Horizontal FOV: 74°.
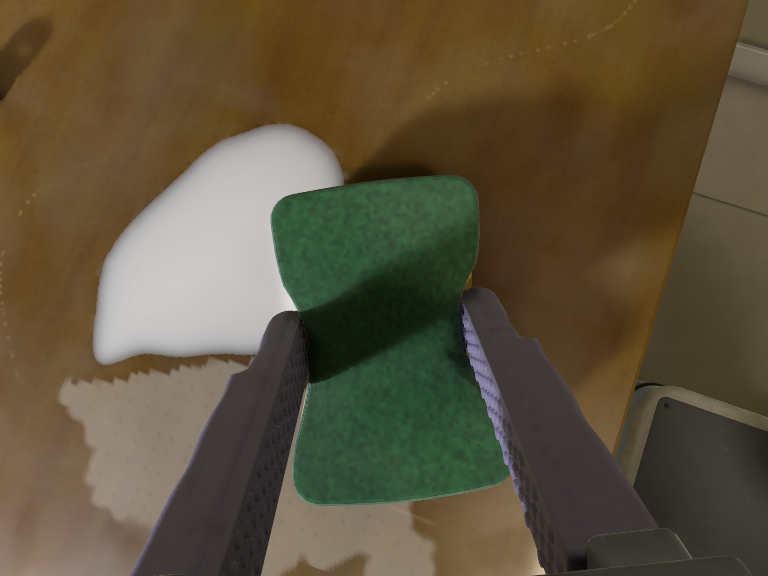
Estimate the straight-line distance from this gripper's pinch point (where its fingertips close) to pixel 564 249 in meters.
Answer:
0.072

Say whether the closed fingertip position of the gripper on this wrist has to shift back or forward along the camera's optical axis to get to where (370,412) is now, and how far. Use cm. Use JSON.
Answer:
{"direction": "back", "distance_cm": 1.9}

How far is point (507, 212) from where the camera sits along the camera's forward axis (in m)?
0.187

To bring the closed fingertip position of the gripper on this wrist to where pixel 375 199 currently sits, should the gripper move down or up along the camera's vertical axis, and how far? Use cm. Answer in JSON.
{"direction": "up", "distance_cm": 3.9}

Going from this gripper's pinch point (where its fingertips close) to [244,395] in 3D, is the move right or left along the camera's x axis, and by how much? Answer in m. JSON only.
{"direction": "left", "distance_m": 0.033}

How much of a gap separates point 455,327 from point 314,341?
0.140 feet

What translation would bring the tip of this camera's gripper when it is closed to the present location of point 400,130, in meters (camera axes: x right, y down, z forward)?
(0.006, -0.071, 0.025)

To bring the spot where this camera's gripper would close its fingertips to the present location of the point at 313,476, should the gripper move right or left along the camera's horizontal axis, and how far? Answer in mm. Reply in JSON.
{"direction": "left", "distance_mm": 20}

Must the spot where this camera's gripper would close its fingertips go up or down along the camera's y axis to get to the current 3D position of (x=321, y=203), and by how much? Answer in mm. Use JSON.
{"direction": "up", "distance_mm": 38}

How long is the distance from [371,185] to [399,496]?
9.2 cm

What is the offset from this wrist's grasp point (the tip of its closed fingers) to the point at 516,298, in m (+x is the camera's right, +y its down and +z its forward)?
(0.048, -0.008, 0.015)

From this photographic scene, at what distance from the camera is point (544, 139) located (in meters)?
0.190

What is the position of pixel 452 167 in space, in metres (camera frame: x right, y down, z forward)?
(0.026, -0.045, 0.190)

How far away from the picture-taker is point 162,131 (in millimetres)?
197

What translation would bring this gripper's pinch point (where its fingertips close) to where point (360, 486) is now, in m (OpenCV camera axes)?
(-0.007, 0.046, -0.022)

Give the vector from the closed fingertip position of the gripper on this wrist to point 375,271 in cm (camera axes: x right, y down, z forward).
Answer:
(-0.3, -1.6, -1.4)

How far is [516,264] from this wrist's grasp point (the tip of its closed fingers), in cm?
5.4

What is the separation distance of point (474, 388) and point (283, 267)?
0.223ft

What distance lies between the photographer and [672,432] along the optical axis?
67.8 cm

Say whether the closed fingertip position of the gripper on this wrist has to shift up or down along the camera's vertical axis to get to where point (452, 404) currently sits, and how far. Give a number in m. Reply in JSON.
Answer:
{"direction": "down", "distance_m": 0.022}
